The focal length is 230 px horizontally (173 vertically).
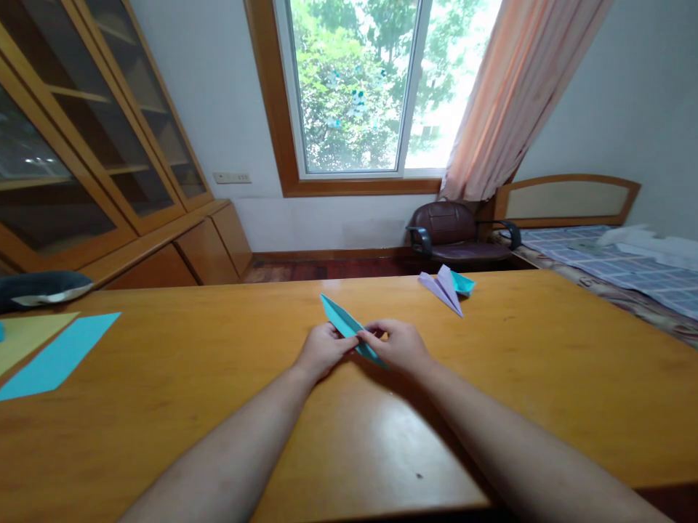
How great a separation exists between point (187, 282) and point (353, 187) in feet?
4.385

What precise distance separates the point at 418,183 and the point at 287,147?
96.4 cm

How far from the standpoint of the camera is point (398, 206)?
1.826 metres

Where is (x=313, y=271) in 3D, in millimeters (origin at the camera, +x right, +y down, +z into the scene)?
(-301, 110, 1893)

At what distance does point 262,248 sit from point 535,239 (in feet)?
6.870

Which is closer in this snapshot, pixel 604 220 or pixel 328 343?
pixel 328 343

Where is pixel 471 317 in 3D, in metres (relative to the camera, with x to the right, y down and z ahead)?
(0.269, 0.164, 0.513)

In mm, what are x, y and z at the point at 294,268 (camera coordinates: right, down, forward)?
(-472, 81, 1927)

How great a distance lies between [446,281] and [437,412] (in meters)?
0.370

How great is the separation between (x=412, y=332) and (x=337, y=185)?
5.212 feet

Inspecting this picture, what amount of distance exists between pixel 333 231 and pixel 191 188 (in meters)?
1.075

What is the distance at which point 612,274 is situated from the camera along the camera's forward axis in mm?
1183

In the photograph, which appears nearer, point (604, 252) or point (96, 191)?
point (96, 191)

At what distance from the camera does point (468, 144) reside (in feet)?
4.742

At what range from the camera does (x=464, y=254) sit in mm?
1403

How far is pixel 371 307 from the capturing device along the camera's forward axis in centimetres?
55.3

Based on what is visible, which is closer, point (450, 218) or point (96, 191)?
point (96, 191)

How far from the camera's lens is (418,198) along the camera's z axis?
5.908 feet

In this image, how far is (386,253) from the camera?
2072mm

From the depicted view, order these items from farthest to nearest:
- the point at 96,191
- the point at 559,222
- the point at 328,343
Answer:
the point at 559,222 → the point at 96,191 → the point at 328,343

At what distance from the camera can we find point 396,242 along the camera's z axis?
78.88 inches

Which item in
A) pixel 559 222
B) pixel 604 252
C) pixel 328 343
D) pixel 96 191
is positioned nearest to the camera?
pixel 328 343

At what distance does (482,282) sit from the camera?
2.225 feet
